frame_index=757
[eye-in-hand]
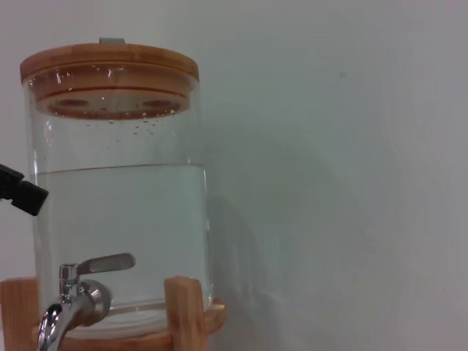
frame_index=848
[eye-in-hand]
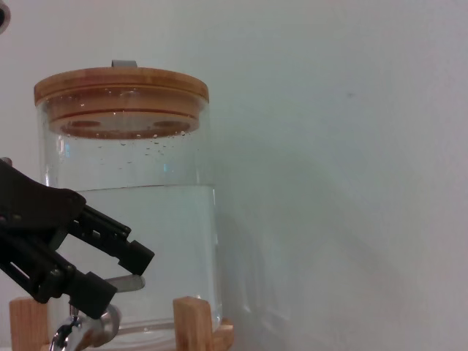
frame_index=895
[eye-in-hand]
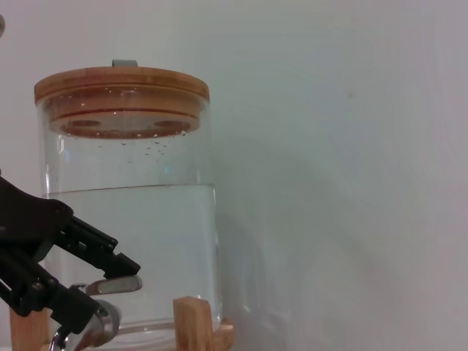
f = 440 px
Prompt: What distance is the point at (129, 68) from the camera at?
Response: around 34.0 cm

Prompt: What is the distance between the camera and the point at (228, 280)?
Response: around 50.7 cm

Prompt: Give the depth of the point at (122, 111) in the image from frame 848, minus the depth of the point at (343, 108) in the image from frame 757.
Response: -7.8 cm

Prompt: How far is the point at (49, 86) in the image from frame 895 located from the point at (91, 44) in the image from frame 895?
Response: around 29.5 cm

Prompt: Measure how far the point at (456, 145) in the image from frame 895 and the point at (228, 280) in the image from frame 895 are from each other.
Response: around 27.6 cm

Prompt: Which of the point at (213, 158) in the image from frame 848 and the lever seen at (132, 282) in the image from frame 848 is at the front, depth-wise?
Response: the lever seen at (132, 282) in the image from frame 848

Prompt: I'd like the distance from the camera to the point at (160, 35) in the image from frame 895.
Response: around 55.7 cm

